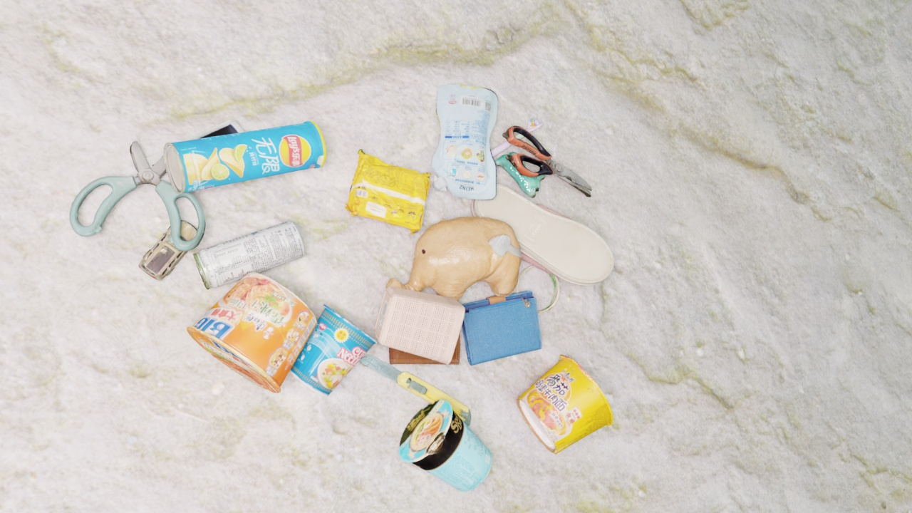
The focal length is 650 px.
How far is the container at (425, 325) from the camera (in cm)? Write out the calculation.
Edges: (378, 313), (460, 334)
Actual size ≈ 12.7 cm
Size in pixels = √((460 − 378)² + (334 − 313)²) = 85 px
Distance = focal length × actual size / size in pixels = 650 × 12.7 / 85 = 97.1 cm
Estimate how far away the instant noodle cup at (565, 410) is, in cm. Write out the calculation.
Edges: (560, 355), (610, 425)
Actual size ≈ 14.3 cm
Size in pixels = √((610 − 560)² + (425 − 355)²) = 86 px
Distance = focal length × actual size / size in pixels = 650 × 14.3 / 86 = 108.1 cm
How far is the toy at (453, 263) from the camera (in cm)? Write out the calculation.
Edges: (387, 281), (517, 281)
Actual size ≈ 20.9 cm
Size in pixels = 517 − 387 = 130 px
Distance = focal length × actual size / size in pixels = 650 × 20.9 / 130 = 104.5 cm
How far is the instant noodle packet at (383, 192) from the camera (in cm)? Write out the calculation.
Edges: (352, 181), (425, 204)
Actual size ≈ 12.2 cm
Size in pixels = √((425 − 352)² + (204 − 181)²) = 77 px
Distance = focal length × actual size / size in pixels = 650 × 12.2 / 77 = 103.0 cm
